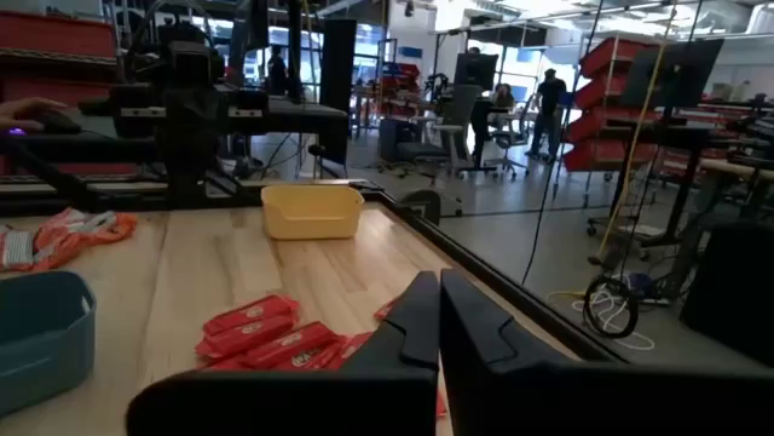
How far would the fingers have to move in a straight line to touch the teal bin at pixel (46, 298)?
A. 34 inches B. 15 inches C. 10 inches D. 23 inches
-> B. 15 inches
How far would the fingers have to move in a straight line to touch the red candy packet at pixel (272, 307)?
A. 22 inches B. 38 inches C. 13 inches
-> C. 13 inches
